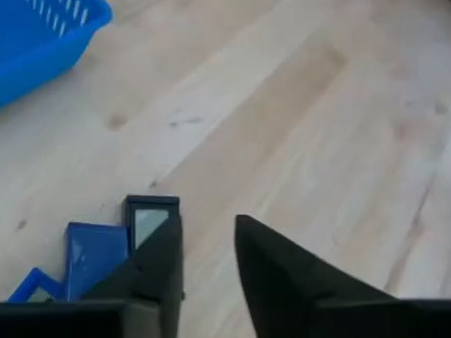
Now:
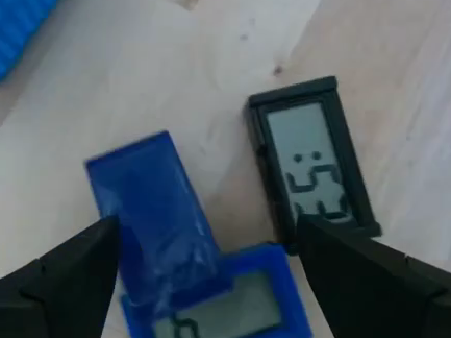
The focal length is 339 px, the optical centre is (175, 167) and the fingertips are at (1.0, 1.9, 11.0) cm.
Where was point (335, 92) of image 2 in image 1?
[177, 206]
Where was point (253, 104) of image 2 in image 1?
[128, 201]
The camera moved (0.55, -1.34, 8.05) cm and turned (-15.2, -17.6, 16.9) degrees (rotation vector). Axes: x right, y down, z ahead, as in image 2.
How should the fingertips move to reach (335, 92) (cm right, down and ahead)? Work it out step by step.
Match in image 1: (177, 206)
Lens distortion: small
Corrected for the turn = (177, 206) rotated by (15.2, 17.6, -16.9) degrees = (283, 97)
Disparity in x = 283 - 335 = -52 px
Pixels from centre = 283 - 175 = 108 px
Depth = (focal length * move right - pixels from centre * move ahead) / disparity = (339 * 0.55 - 108 * 8.05) / (-52) = (186.45 - 869.4) / (-52) = -682.95 / (-52) = 13.1 cm
Right of the camera = (x - centre x) * depth / focal length = (335 - 175) * 13.1 / 339 = 6.2 cm
Down from the camera = (y - centre y) * depth / focal length = (92 - 167) * 13.1 / 339 = -2.9 cm
Offset = (right, down, depth) - fingertips = (6.2, -2.9, 13.1) - (1.0, 1.9, 11.0) = (5.2, -4.8, 2.1) cm
Between the fingers? no
